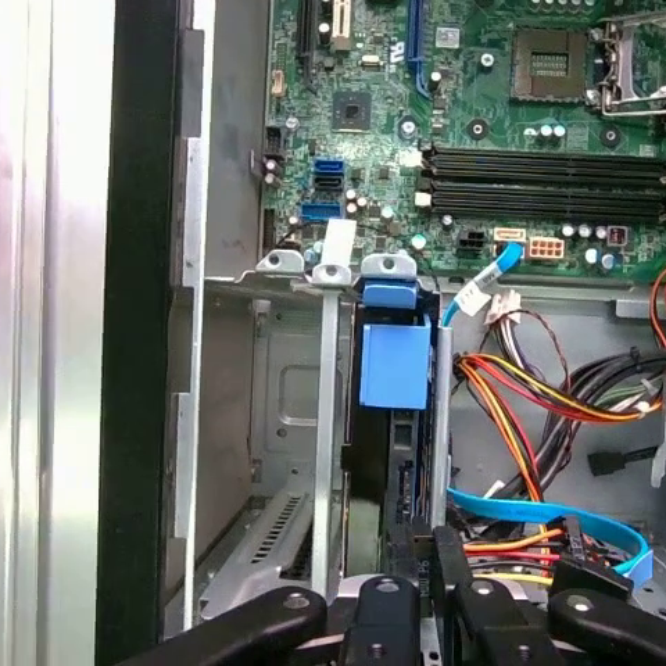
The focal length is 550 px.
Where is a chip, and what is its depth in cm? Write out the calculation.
Location: (548, 56)
Edges: (514, 63), (586, 67)
Apparent size = sqrt((586 - 514)**2 + (67 - 63)**2) = 72 px
Physical size ~ 4.0 cm
Distance from the camera = focal length * physical size / apparent size = 550 * 4.0 / 72 = 30.6 cm
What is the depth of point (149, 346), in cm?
15.8
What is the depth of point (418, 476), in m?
0.182
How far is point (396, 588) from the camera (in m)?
0.110
